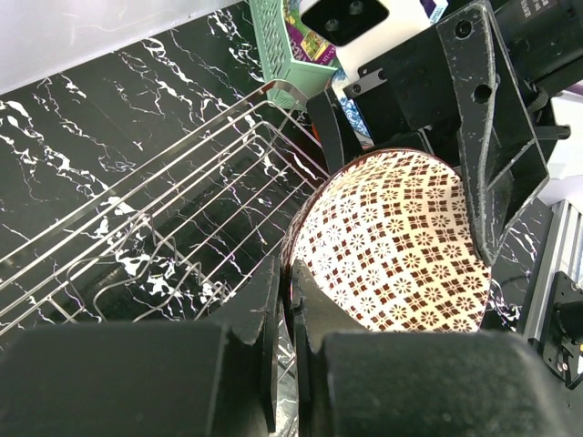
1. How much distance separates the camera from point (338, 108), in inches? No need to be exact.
9 in
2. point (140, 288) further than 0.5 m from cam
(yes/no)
no
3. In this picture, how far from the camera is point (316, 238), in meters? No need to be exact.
0.18 m
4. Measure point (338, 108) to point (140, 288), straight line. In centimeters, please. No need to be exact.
27 cm
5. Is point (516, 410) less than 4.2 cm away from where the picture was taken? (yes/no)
yes
